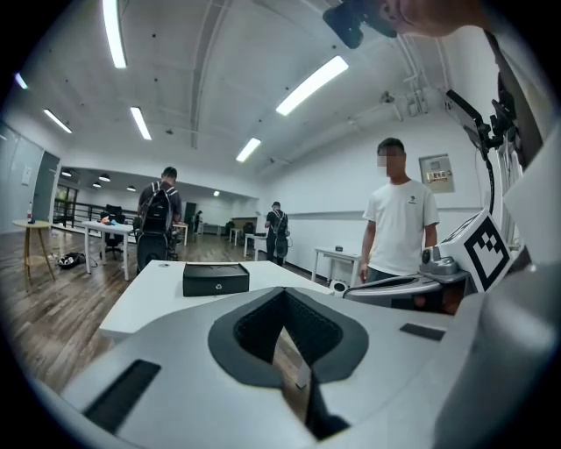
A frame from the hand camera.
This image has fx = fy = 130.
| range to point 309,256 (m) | 2.98 |
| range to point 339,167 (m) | 2.45 |
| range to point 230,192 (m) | 4.34 |
